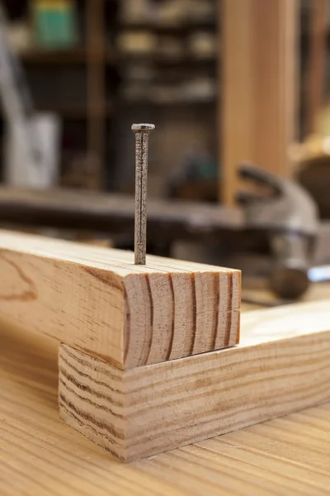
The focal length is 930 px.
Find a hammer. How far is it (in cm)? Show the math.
Location: (282, 228)
Edge pixels: (264, 170), (302, 294)
Apparent size = √((302 − 264)² + (294 − 170)²) = 130 px
True size ≈ 11.5 cm
Depth = focal length × true size / apparent size = 930 × 11.5 / 130 = 82.3 cm
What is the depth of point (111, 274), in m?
0.622
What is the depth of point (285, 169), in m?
1.094
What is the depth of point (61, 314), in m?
0.644
